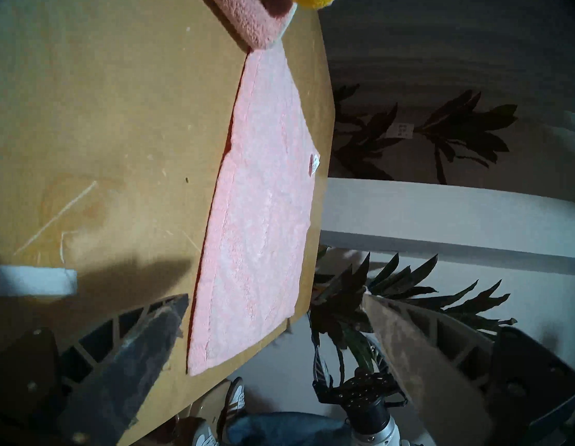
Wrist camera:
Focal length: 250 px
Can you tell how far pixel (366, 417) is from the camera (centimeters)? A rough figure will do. 37 centimeters
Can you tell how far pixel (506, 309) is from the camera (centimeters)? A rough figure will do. 118 centimeters
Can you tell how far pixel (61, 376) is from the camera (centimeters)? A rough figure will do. 4 centimeters
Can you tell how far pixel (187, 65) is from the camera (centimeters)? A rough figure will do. 14 centimeters
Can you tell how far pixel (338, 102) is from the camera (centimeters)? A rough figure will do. 131 centimeters
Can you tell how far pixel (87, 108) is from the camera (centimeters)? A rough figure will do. 9 centimeters
